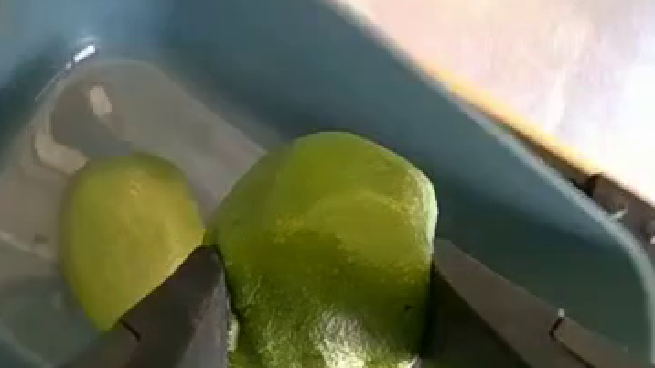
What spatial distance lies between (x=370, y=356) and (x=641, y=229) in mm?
193

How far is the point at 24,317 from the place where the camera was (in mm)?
190

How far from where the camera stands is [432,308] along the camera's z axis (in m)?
0.090

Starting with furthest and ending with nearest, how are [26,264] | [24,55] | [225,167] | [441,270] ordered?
[225,167]
[26,264]
[24,55]
[441,270]

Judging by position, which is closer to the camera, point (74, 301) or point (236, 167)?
point (74, 301)

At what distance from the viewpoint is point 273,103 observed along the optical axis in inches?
8.09

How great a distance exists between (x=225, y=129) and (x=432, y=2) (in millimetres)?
115

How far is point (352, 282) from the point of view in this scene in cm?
9.1

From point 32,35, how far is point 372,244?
5.06 inches

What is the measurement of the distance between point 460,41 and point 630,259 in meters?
0.127

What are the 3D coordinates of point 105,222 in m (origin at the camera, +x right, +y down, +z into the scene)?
(-0.069, 0.012, 0.178)

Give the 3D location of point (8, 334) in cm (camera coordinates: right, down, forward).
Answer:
(-10.8, 5.1, 18.8)

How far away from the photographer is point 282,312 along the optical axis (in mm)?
93

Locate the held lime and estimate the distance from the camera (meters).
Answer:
[328, 293], 0.092 meters

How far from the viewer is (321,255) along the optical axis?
0.300 feet

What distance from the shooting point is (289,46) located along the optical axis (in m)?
0.175

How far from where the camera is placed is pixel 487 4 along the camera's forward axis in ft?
0.934

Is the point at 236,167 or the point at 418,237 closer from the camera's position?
the point at 418,237
